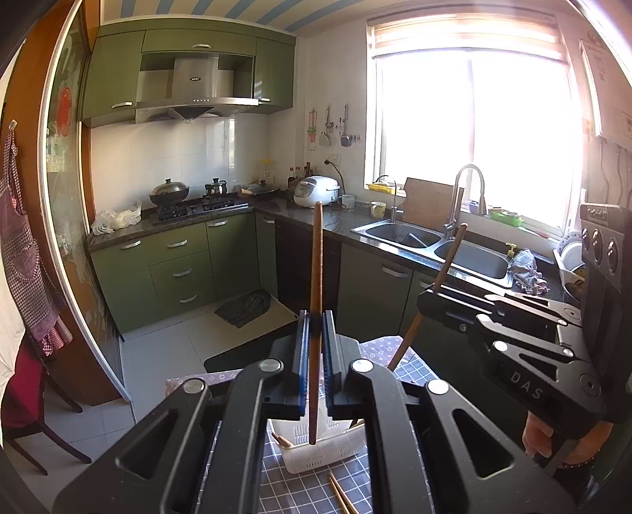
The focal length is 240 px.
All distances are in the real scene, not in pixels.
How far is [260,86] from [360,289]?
1.73 metres

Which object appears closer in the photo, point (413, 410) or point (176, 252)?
point (413, 410)

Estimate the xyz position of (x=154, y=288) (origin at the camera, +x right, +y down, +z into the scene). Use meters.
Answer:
(-1.119, 0.204, 1.434)

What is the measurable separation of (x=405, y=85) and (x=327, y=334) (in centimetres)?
178.1

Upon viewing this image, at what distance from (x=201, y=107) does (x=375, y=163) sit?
135.4 cm

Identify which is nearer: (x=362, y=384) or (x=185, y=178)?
(x=362, y=384)

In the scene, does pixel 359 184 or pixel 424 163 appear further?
pixel 359 184

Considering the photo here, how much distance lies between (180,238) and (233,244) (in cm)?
41.7

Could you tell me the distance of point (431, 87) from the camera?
1.13 m

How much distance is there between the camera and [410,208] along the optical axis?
1.37 m

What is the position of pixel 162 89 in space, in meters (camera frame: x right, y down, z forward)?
(-1.252, -1.397, 1.335)

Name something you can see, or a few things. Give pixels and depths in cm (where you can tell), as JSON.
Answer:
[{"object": "brown wooden chopstick", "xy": [318, 257]}, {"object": "double sink", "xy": [439, 244], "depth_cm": 105.3}, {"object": "white slotted basket", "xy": [316, 460], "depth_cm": 27.0}, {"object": "grid-patterned cloth", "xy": [308, 490]}]

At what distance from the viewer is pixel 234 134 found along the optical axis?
1965mm

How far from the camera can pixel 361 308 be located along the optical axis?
1.21 m

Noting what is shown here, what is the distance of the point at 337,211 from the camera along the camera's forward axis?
1.61 metres

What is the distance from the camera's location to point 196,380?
0.07 metres

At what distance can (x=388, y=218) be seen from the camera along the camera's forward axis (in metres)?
1.46

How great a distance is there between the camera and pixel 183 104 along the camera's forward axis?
1.22 metres
